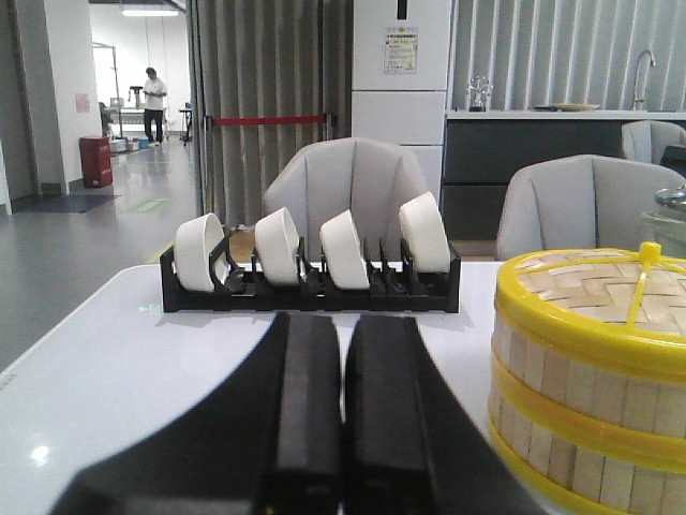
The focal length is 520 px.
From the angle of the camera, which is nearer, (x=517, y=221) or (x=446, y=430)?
(x=446, y=430)

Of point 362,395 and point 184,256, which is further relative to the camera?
point 184,256

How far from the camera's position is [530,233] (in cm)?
104.7

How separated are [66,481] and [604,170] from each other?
3.584 ft

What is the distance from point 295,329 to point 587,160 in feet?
3.840

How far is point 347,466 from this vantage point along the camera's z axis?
0.254 feet

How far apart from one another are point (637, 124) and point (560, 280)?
115.01 inches

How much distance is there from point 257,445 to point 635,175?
121.3 centimetres

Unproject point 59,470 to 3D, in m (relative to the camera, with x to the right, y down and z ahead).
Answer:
(-0.224, 0.186, 0.417)

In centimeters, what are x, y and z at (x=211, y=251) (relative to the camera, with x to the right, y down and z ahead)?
(-18.6, 2.5, 74.1)

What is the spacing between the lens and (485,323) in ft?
2.264

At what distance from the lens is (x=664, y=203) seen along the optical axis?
2.445ft

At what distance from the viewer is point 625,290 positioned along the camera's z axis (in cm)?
38.0

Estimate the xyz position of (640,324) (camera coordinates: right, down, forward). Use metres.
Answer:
(0.191, 0.059, 0.342)

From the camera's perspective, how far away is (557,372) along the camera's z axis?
365 mm

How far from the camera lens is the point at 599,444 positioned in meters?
0.351

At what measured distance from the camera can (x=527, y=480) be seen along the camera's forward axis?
0.399 metres

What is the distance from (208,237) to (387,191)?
2.793 feet

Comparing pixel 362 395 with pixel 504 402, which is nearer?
pixel 362 395

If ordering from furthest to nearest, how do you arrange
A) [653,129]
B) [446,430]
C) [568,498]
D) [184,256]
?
[653,129] → [184,256] → [568,498] → [446,430]

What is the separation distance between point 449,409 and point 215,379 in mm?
503

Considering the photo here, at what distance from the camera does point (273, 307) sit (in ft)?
2.364

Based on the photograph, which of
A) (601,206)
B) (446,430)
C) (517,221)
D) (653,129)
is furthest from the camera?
(653,129)
